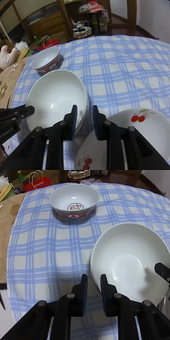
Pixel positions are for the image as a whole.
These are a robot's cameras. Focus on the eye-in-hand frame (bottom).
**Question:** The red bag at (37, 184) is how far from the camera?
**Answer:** 55.0 centimetres

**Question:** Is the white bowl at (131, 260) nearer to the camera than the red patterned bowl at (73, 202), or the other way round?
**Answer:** the white bowl

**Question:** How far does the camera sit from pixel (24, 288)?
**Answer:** 14.7 centimetres

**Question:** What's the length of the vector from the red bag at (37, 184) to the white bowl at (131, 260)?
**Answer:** 84.3 centimetres

